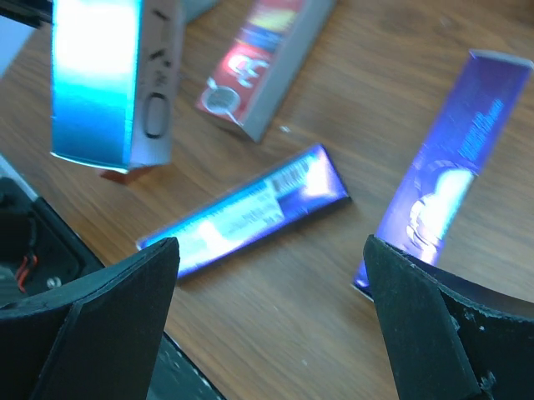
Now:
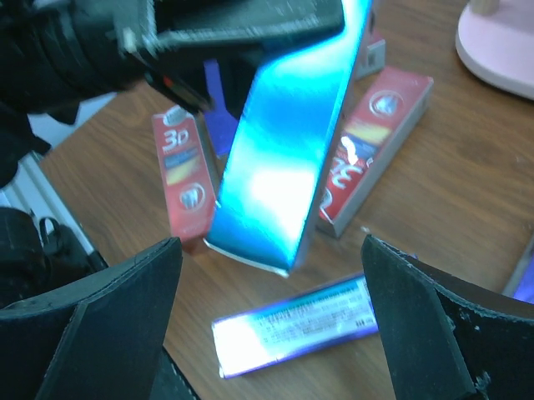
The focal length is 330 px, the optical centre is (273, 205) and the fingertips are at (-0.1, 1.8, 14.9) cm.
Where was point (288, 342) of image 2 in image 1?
[210, 246]
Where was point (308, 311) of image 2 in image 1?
[224, 214]
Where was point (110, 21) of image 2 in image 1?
out of view
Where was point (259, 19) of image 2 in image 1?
out of view
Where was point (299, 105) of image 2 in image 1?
out of view
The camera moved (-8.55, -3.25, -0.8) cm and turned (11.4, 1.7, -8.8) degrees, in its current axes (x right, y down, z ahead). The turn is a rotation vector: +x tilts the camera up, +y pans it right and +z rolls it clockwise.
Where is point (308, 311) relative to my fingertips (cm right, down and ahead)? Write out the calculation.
In image 1: (224, 214)
Lens distortion: small
Corrected for the turn = (224, 214) rotated by (-11.4, -1.7, 8.8) degrees = (207, 272)
Shift in x = 207 − 308 = -101 px
Pixels from centre = 207 − 273 = -66 px
Depth = (focal length × move right − pixels from centre × move ahead) ÷ shift = (330 × (-8.55) − (-66) × (-0.8)) ÷ (-101) = (-2821.5 − 52.8) ÷ (-101) = -2874.3 ÷ (-101) = 28.5 cm
Right of the camera = (x − centre x) × depth ÷ focal length = (308 − 273) × 28.5 ÷ 330 = 3.0 cm
Down from the camera = (y − centre y) × depth ÷ focal length = (311 − 205) × 28.5 ÷ 330 = 9.2 cm
Offset = (right, down, depth) − fingertips = (3.0, 9.2, 28.5) − (-0.1, 1.8, 14.9) = (3.1, 7.4, 13.6) cm
Is that point where the fingertips would close? no
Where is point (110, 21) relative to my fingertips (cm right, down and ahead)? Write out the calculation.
In image 1: out of view, so can't triangulate
Estimated depth ≈ 16.9 cm
Right of the camera ≈ -8.5 cm
Down from the camera ≈ -9.6 cm
Offset = (right, down, depth) − fingertips = (-8.5, -9.6, 16.9) − (-0.1, 1.8, 14.9) = (-8.4, -11.4, 2.0) cm
Is that point where the fingertips would close? no
